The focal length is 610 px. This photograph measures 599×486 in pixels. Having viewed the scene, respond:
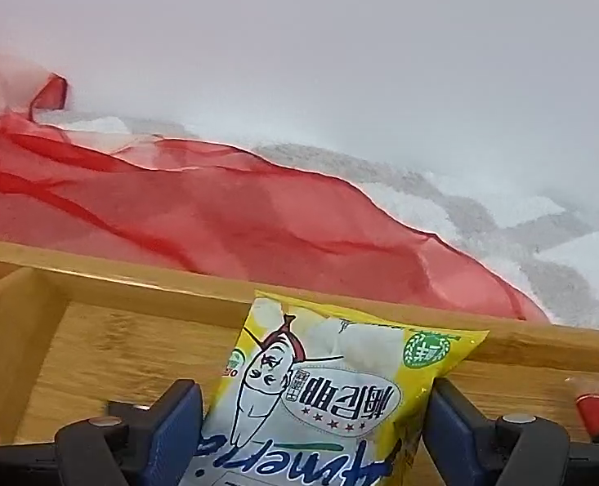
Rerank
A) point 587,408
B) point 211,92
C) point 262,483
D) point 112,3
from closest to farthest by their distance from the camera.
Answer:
point 262,483
point 587,408
point 112,3
point 211,92

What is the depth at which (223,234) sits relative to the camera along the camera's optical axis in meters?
0.297

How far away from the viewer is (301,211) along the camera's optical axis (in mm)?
319

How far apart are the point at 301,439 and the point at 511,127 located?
32.9 cm

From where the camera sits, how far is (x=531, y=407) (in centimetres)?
22.7

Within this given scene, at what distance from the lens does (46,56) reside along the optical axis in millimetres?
387

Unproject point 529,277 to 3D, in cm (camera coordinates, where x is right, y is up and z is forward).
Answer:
(12.1, -1.8, 30.6)

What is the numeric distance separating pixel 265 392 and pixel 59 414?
97 mm

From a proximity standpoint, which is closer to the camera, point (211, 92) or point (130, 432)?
point (130, 432)

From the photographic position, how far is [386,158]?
42.1 centimetres

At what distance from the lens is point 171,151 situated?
0.344 metres

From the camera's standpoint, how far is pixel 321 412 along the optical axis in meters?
0.135

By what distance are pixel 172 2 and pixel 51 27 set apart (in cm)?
8.9

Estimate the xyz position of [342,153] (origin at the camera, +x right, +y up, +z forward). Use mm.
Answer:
(30, 62, 420)

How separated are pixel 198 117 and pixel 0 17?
0.162 metres

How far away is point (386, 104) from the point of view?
0.397 metres

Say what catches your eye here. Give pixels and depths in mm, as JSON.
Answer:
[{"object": "bamboo tray", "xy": [124, 318], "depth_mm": 232}, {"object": "grey-white checked blanket", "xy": [565, 243], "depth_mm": 359}]
